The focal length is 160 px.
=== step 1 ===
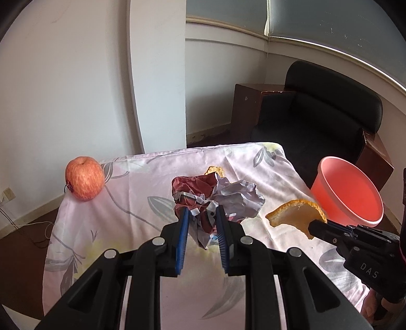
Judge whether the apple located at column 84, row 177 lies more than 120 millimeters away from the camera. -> yes
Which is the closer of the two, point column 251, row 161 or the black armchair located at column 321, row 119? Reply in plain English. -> The nearer one is point column 251, row 161.
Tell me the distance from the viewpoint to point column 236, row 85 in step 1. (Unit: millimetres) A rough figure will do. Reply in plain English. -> Its depth is about 792 millimeters.
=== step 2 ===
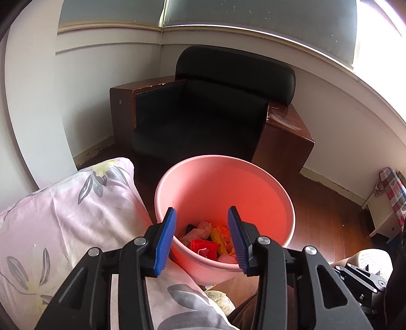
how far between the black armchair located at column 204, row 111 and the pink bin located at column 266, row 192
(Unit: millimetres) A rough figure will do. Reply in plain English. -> About 783 millimeters apart.
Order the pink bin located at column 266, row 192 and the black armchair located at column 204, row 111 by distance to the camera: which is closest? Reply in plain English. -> It looks like the pink bin is nearer.
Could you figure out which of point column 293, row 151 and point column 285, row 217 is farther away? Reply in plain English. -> The more distant is point column 293, row 151.
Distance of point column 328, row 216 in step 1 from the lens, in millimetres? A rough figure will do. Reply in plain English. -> About 219 millimeters.
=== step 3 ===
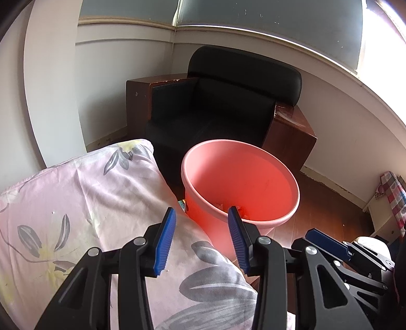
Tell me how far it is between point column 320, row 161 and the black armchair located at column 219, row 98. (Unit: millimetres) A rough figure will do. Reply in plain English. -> Straight line: 987 millimeters.
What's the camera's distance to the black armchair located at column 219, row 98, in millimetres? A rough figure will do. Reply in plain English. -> 975 millimeters, roughly.
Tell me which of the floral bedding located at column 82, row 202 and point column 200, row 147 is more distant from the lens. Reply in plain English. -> Point column 200, row 147 sits farther back.
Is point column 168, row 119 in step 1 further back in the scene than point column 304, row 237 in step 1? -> yes
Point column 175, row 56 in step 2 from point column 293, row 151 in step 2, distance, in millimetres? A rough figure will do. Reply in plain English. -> 1269 millimeters
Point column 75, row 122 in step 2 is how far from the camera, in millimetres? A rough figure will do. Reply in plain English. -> Point column 75, row 122 in step 2 sits about 791 millimeters away.
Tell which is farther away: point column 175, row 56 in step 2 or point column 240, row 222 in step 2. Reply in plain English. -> The more distant is point column 175, row 56 in step 2.
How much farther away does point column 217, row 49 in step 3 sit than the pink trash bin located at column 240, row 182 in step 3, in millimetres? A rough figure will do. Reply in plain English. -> Roughly 541 millimeters farther from the camera.
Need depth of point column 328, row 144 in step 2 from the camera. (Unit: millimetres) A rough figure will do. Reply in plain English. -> 970 millimeters.
